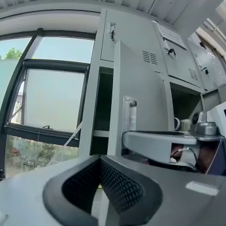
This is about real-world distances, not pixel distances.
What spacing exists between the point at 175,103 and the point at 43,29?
6.715 ft

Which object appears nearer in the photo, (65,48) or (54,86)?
(54,86)

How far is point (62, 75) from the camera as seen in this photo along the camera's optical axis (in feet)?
3.65

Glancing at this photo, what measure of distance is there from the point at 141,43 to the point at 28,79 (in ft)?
4.58

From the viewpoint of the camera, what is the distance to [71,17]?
972 mm

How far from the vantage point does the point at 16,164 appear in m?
0.89

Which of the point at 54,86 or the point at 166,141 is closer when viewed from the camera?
the point at 166,141

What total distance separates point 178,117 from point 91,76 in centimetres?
60.6

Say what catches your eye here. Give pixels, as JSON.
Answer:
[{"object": "large window", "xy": [28, 106]}]

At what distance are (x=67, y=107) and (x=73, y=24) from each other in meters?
1.27

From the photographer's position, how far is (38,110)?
1006mm

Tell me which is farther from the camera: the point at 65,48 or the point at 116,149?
the point at 65,48

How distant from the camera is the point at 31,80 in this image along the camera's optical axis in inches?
39.21

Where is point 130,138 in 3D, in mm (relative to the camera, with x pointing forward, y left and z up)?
(161, -29, -42)

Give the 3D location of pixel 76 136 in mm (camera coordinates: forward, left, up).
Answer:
(896, 344, -234)

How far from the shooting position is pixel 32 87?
39.29 inches

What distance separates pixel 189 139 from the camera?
0.11 metres

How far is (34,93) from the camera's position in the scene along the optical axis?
1.00 metres
